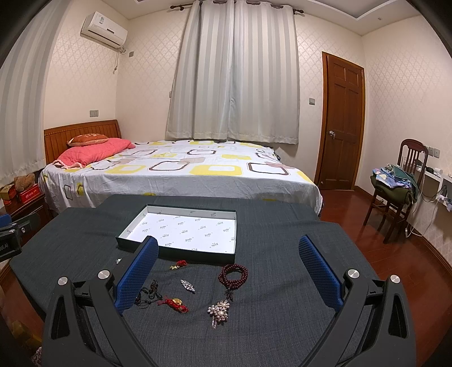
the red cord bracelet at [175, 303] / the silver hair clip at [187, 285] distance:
0.055 metres
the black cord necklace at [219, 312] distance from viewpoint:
0.250 metres
